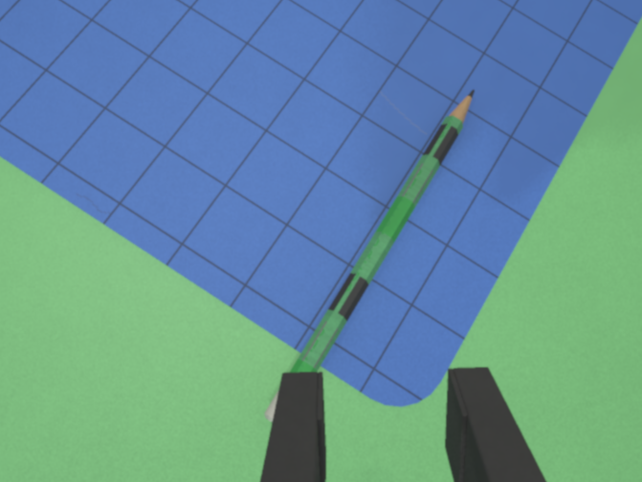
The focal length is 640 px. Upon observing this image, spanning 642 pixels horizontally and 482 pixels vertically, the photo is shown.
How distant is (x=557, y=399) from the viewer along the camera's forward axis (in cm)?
22.3

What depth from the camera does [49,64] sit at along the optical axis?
0.236 meters

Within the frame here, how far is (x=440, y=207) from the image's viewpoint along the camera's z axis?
0.778 ft

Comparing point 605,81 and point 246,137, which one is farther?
point 605,81

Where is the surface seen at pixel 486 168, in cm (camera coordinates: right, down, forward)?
(6.3, -2.8, 24.4)

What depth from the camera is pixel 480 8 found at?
26.3cm

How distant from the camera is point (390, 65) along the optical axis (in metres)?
0.251

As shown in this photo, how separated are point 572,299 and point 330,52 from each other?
130 millimetres

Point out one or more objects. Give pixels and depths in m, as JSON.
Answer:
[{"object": "pencil", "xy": [379, 246], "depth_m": 0.223}]

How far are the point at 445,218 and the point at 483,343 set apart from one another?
0.153 ft

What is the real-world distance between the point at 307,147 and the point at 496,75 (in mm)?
83

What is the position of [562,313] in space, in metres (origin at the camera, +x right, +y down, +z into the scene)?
(0.087, 0.026, 0.232)

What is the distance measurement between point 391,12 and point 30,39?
13.8cm

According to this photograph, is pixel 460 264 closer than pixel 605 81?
Yes

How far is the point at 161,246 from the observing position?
0.728 feet

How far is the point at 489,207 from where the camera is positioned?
239 millimetres

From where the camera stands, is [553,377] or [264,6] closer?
[553,377]

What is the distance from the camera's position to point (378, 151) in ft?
0.789
